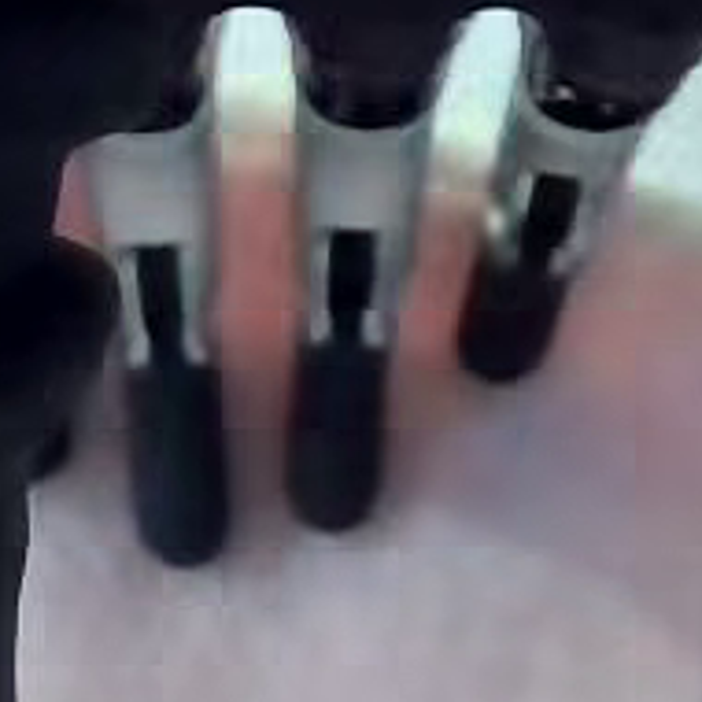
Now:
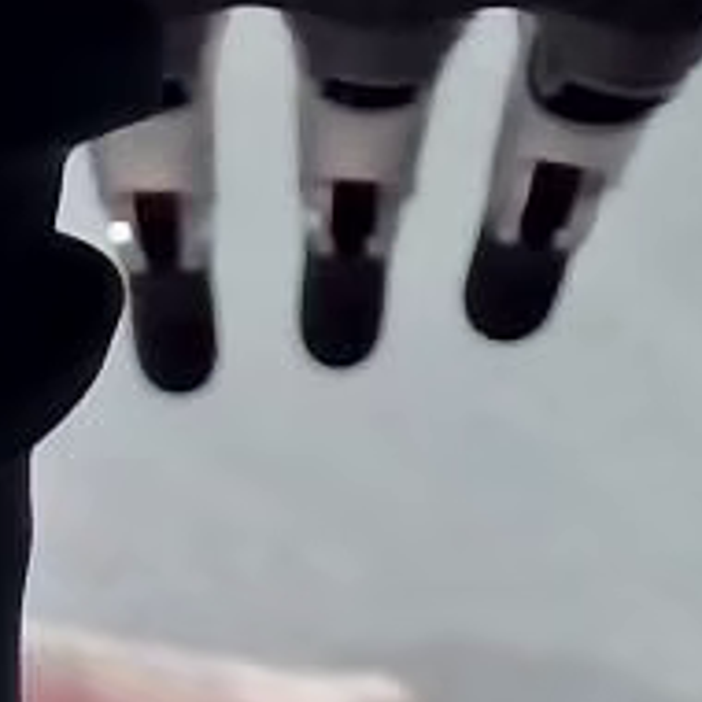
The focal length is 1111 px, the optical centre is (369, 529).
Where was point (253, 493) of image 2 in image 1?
out of view
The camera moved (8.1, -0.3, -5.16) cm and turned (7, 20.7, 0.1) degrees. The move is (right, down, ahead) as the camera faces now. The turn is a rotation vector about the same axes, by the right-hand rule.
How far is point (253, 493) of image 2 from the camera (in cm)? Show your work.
Same point in image 1: out of view, so can't triangulate
Estimated depth ≈ 25.6 cm
